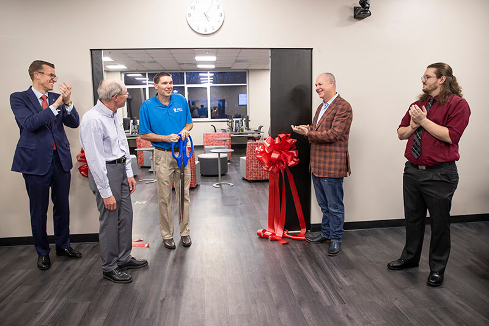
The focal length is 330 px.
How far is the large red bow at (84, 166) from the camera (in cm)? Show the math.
Edges: (81, 148), (88, 177)
Real span: about 30.5 cm
Span in the image = sqrt((88 - 81)^2 + (177 - 148)^2) = 30 px
Distance = focal length * real span / span in the image = 330 * 30.5 / 30 = 335.5 cm
